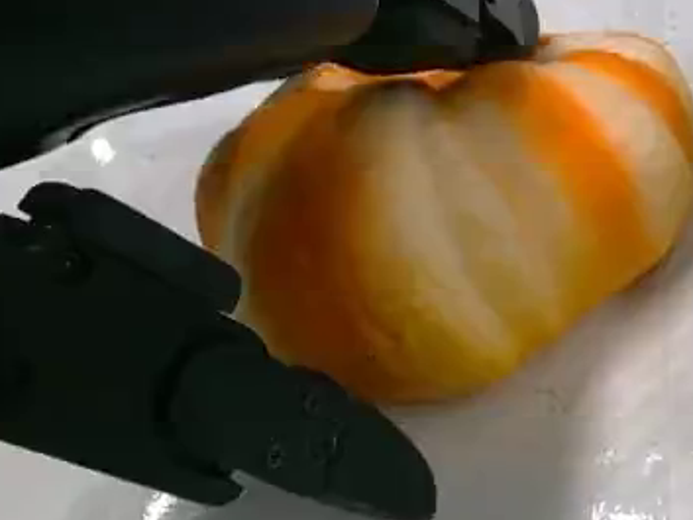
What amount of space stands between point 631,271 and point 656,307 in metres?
0.01

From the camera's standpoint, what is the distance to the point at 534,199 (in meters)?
0.14

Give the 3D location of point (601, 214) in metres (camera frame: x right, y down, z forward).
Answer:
(0.047, -0.008, 0.141)

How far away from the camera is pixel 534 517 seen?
135 mm

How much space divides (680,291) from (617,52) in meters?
0.05

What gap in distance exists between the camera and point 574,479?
0.446 feet

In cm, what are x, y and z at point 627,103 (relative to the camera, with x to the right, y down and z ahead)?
(5.4, -3.0, 14.5)

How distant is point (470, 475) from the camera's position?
0.14m

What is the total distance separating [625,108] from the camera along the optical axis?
0.14 meters

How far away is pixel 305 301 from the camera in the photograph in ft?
0.49

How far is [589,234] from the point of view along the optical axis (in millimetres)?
142

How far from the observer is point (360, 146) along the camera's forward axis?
0.14 meters

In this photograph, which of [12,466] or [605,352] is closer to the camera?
[605,352]

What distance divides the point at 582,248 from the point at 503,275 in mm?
16

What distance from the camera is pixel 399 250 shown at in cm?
13.7

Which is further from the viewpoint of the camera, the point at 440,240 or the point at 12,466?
the point at 12,466

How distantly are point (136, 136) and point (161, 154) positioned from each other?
21 millimetres

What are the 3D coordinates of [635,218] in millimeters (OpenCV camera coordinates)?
(55, -8, 144)

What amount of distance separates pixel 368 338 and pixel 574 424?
0.137 ft
